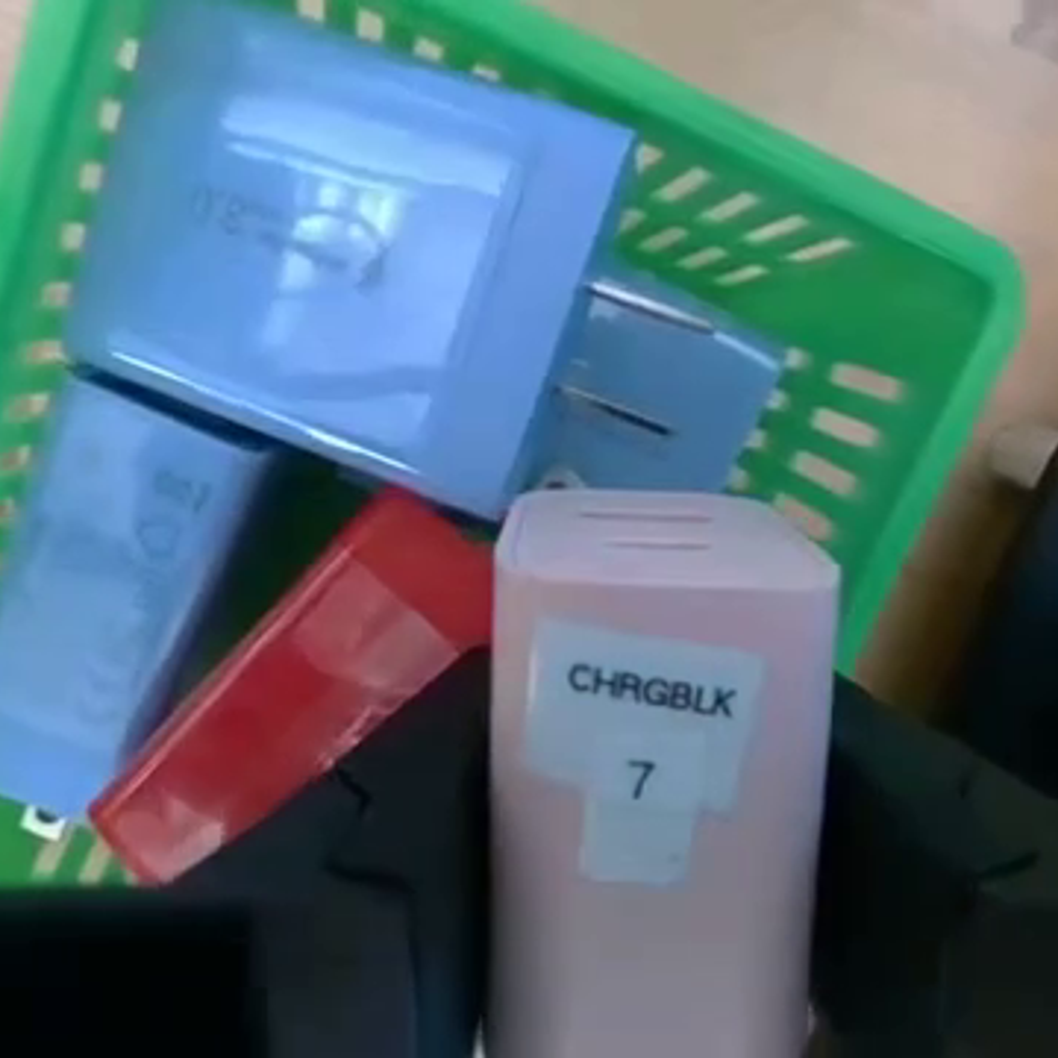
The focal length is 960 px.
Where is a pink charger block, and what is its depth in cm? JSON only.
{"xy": [662, 648], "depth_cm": 7.0}
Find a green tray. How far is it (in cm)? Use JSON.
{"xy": [762, 224], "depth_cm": 12.1}
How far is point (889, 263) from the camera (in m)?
0.117
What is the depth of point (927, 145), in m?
0.167
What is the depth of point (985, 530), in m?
0.191
